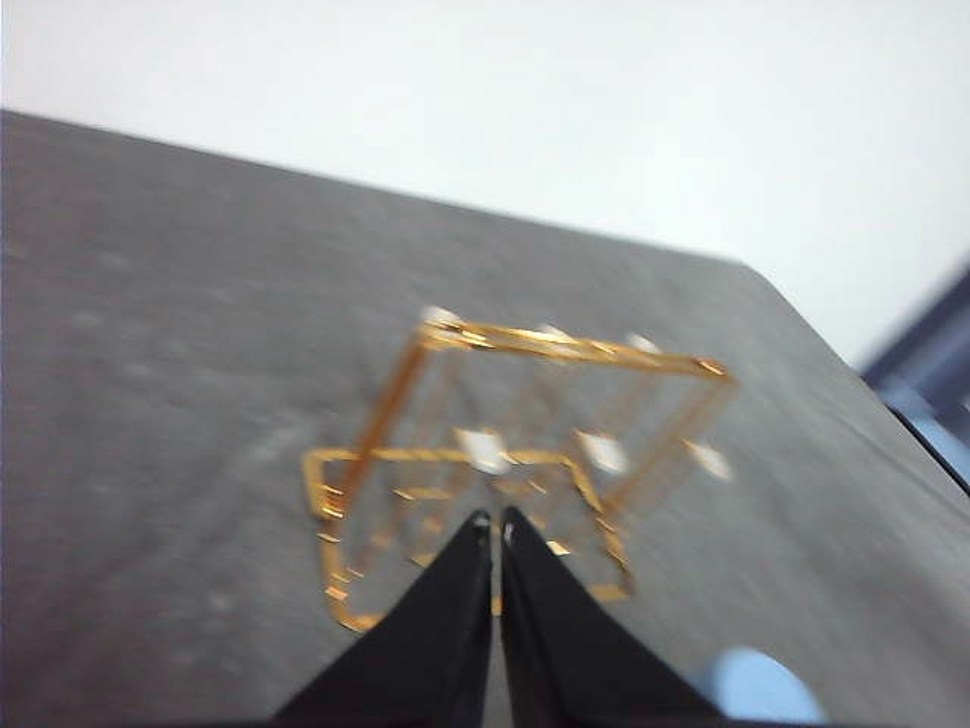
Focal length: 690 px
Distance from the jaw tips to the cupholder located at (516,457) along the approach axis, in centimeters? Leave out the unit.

40.1

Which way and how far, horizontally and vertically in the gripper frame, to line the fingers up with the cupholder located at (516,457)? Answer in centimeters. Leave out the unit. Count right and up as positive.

[1.5, -20.0]

